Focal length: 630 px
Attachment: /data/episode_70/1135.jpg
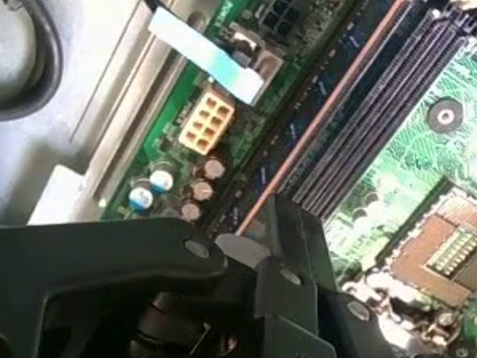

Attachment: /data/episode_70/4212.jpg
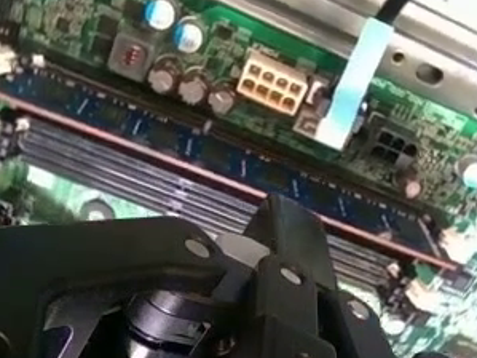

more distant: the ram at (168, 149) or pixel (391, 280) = pixel (391, 280)
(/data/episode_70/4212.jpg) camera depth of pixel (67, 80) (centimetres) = 18.5
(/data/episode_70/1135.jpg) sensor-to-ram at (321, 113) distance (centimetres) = 17.7
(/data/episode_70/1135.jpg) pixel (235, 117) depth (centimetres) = 20.5
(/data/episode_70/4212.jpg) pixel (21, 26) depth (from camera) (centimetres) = 19.0
